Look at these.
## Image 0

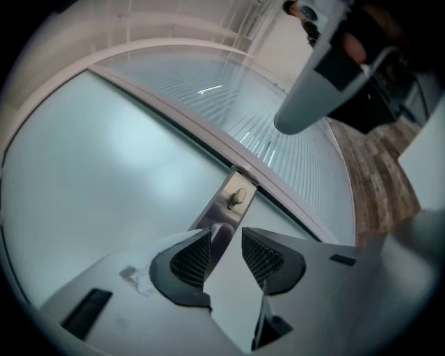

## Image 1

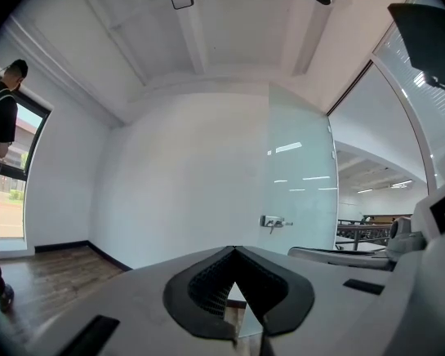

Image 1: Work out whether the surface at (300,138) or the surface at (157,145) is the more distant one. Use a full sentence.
Of the surface at (300,138) and the surface at (157,145), the camera is farther from the surface at (157,145).
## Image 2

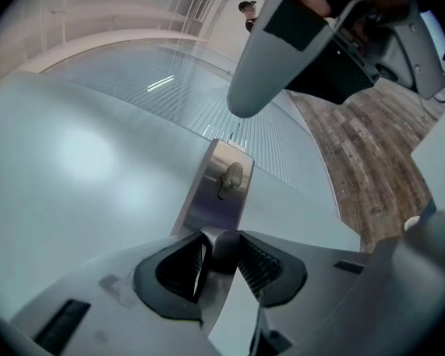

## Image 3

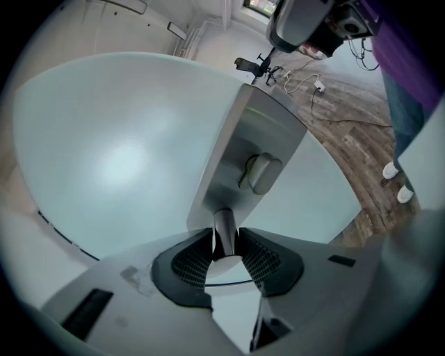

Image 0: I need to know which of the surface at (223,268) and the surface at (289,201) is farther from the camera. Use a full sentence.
Between the surface at (223,268) and the surface at (289,201), the object deeper in the scene is the surface at (289,201).
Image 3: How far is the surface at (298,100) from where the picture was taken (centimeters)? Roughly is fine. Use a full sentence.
Along the camera's viewing axis, the surface at (298,100) is 121 cm out.
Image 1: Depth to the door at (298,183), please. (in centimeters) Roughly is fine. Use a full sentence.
The photo places the door at (298,183) at a depth of 91 cm.
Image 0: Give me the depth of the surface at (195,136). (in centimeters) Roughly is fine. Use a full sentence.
Seen from the camera, the surface at (195,136) lies at a depth of 22 cm.
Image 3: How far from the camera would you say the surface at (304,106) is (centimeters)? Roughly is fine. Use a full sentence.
The distance between the lens and the surface at (304,106) is 109 cm.
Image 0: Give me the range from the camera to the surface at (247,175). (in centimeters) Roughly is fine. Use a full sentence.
The depth of the surface at (247,175) is 22 cm.
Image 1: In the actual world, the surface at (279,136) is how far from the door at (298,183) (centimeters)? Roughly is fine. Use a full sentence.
The door at (298,183) lies at a distance from the surface at (279,136) of about 43 cm.
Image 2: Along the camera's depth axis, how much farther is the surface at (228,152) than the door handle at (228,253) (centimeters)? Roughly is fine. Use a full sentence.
The depth offset of the surface at (228,152) relative to the door handle at (228,253) is 5 cm.
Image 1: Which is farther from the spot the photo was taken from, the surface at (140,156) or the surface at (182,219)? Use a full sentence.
Seen from the camera, of the surface at (140,156) and the surface at (182,219) the further one is the surface at (140,156).
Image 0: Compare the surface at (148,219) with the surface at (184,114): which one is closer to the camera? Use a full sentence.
Between the surface at (148,219) and the surface at (184,114), the lens is nearest to the surface at (148,219).
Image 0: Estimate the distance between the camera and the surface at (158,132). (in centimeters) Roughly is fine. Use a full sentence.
The distance from the camera to the surface at (158,132) is 21 cm.
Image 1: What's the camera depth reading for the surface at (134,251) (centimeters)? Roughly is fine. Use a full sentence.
The photo places the surface at (134,251) at a depth of 117 cm.
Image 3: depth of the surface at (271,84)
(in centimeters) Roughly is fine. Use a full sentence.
The depth at the surface at (271,84) is 213 cm.
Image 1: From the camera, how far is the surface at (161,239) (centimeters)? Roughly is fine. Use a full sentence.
The surface at (161,239) has a depth from the camera of 116 cm.
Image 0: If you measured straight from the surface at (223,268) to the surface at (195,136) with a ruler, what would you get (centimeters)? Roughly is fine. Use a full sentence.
The distance separating the surface at (223,268) and the surface at (195,136) is roughly 28 cm.
